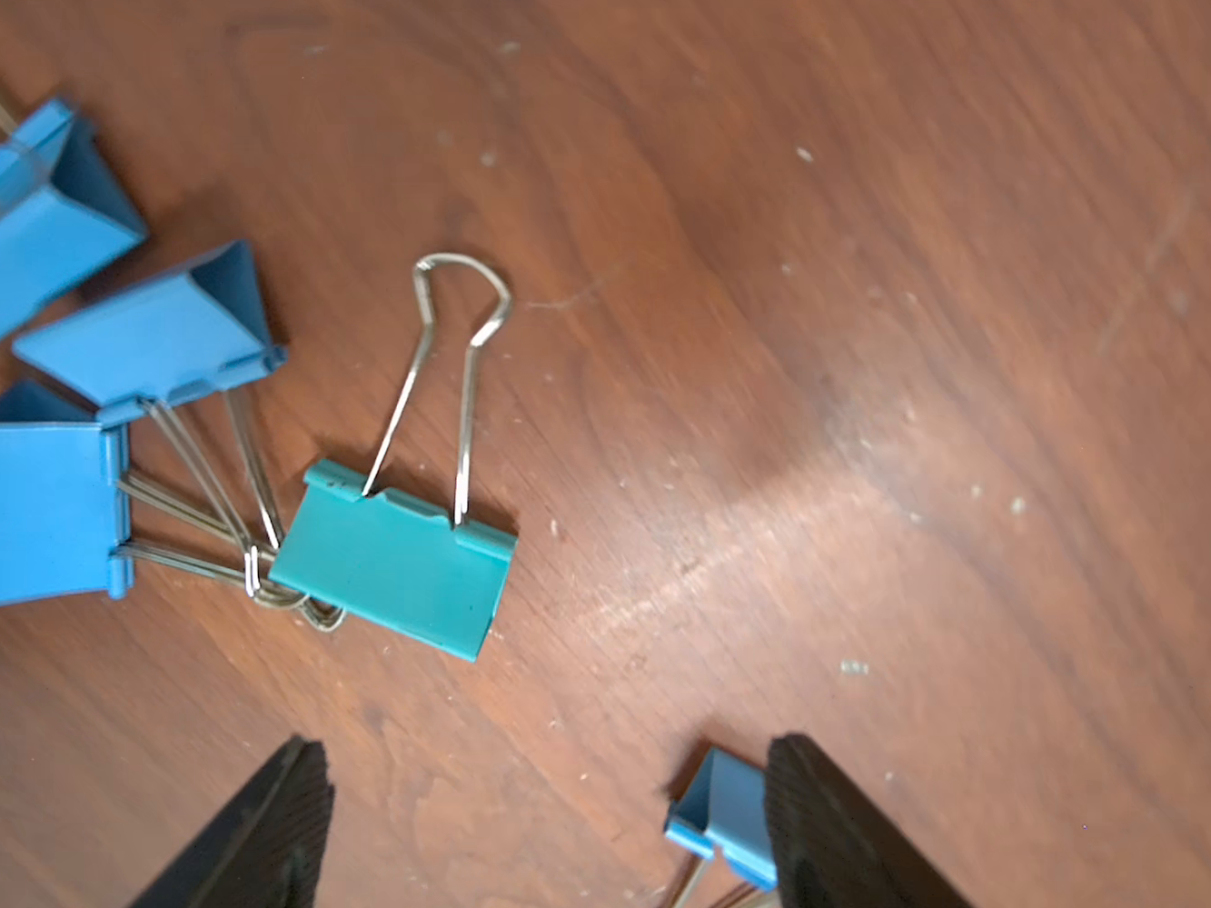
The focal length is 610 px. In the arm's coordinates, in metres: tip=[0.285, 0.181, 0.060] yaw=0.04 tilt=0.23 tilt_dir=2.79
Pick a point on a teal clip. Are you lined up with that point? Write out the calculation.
Teal clip: at (396, 556)
Where the gripper would land: (605, 569)
Error right in the image ≈ -0.048 m
Error up in the image ≈ 0.004 m
Image right, in the arm's axes = (cos(yaw), sin(yaw)) = (cos(0.04), sin(0.04)) = (0.999, 0.040)
Image up, in the arm's axes = (-sin(yaw), cos(yaw)) = (-0.040, 0.999)
Move = error right × image right + error up × image up = -0.048 × (0.999, 0.040) + 0.004 × (-0.040, 0.999) = (-0.048, 0.002) m
Goal = tip + move = (0.285, 0.181) + (-0.048, 0.002) = (0.237, 0.183) m
Distance to move = √((-0.048)² + 0.002²) = 0.048 m
Lined up (within 0.02 m)? 0.048 ≥ 0.02, so no
